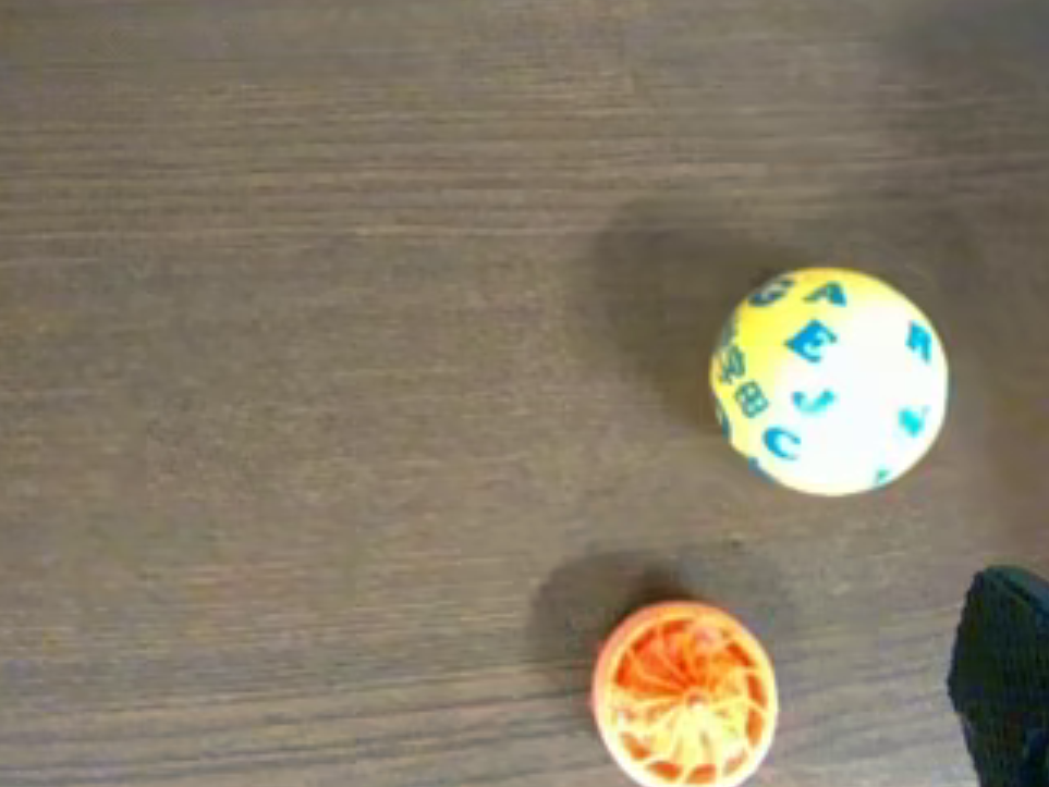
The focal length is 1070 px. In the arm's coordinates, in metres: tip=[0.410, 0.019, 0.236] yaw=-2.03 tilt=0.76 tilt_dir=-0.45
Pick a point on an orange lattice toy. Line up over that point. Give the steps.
Orange lattice toy: at (681, 680)
Where the gripper would land: (474, 602)
Error right in the picture ~ 0.058 m
Error up in the picture ~ -0.021 m
Picture right, in the arm's axes = (cos(yaw), sin(yaw)) = (cos(-2.03), sin(-2.03)) = (-0.443, -0.896)
Picture up, in the arm's axes = (-sin(yaw), cos(yaw)) = (0.896, -0.443)
Move = error right * picture right + error up * picture up = 0.058 * (-0.443, -0.896) + (-0.021) * (0.896, -0.443) = (-0.045, -0.043) m
Target = tip + move = (0.410, 0.019) + (-0.045, -0.043) = (0.365, -0.024) m
Distance to move = sqrt((-0.045)**2 + (-0.043)**2) = 0.062 m
Already lined up (within 0.02 m)? 0.062 >= 0.02, so no
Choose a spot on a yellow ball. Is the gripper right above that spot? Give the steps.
Yellow ball: at (828, 370)
Where the gripper would land: (474, 602)
Error right in the picture ~ 0.096 m
Error up in the picture ~ 0.061 m
Picture right, in the arm's axes = (cos(yaw), sin(yaw)) = (cos(-2.03), sin(-2.03)) = (-0.443, -0.896)
Picture up, in the arm's axes = (-sin(yaw), cos(yaw)) = (0.896, -0.443)
Move = error right * picture right + error up * picture up = 0.096 * (-0.443, -0.896) + 0.061 * (0.896, -0.443) = (0.012, -0.113) m
Target = tip + move = (0.410, 0.019) + (0.012, -0.113) = (0.422, -0.094) m
Distance to move = sqrt(0.012**2 + (-0.113)**2) = 0.114 m
Lined up (within 0.02 m)? 0.114 >= 0.02, so no
